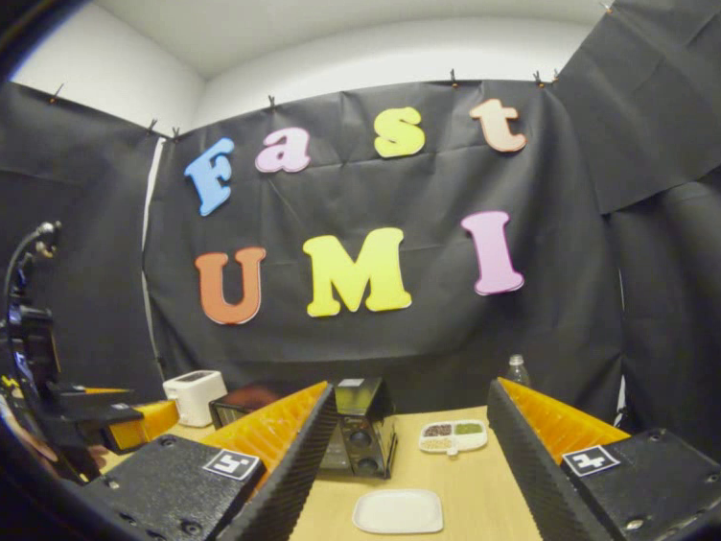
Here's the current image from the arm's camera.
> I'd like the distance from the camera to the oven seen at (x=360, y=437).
18.4 in, roughly.
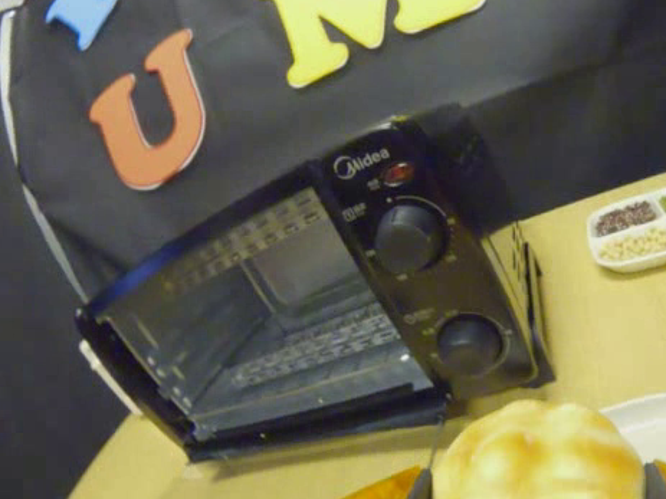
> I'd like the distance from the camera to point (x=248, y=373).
16.3 in, roughly.
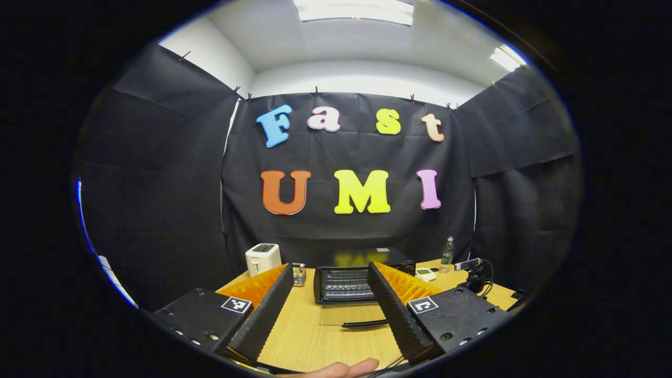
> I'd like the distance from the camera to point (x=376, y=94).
42.4 in, roughly.
